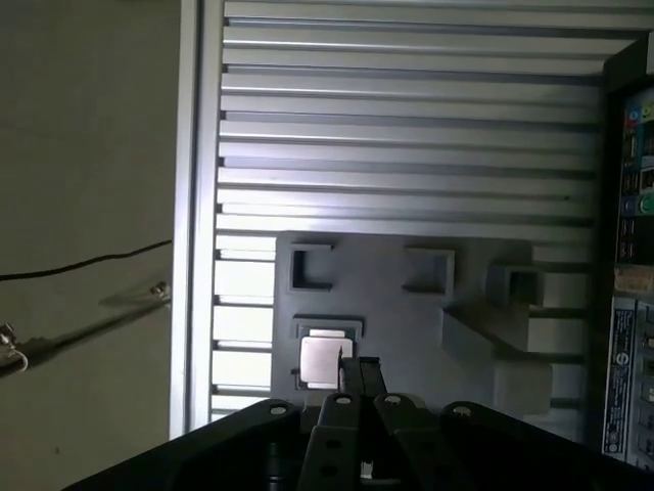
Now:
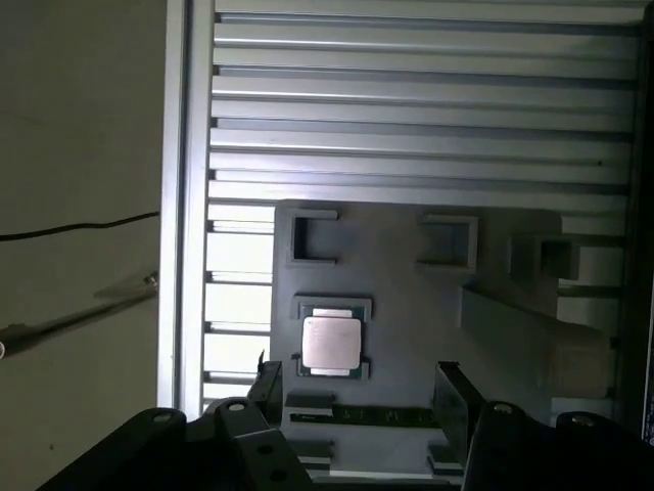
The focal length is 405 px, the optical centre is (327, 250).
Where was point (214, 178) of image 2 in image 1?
[221, 211]
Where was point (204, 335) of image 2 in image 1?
[212, 352]
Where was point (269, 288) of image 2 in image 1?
[271, 310]
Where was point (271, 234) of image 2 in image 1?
[272, 261]
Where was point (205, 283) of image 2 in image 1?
[213, 306]
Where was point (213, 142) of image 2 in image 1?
[220, 179]
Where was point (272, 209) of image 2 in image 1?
[273, 239]
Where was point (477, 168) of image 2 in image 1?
[458, 203]
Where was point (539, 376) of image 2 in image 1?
[497, 397]
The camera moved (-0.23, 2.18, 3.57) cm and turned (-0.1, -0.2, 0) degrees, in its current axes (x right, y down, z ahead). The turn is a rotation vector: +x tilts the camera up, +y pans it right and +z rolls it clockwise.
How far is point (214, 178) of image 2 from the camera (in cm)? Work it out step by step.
Same point in image 1: (221, 211)
Lens distortion: small
Corrected for the turn = (221, 211) rotated by (0.1, 0.2, 0) degrees = (222, 210)
Disparity in y = 210 − 178 = 32 px
Pixels from centre = 210 − 250 = -40 px
Depth = (focal length × move down − pixels from centre × move ahead) ÷ disparity = (405 × 2.18 − (-40) × 3.57) ÷ 32 = (882.9 − (-142.8)) ÷ 32 = 1025.7 ÷ 32 = 32.1 cm
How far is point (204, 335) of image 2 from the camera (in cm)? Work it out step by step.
Same point in image 1: (212, 352)
Lens distortion: small
Corrected for the turn = (212, 352) rotated by (0.1, 0.2, 0) degrees = (214, 351)
Disparity in y = 351 − 335 = 16 px
Pixels from centre = 351 − 250 = 101 px
Depth = (focal length × move down − pixels from centre × move ahead) ÷ disparity = (405 × 2.18 − 101 × 3.57) ÷ 16 = (882.9 − 360.57) ÷ 16 = 522.33 ÷ 16 = 32.6 cm
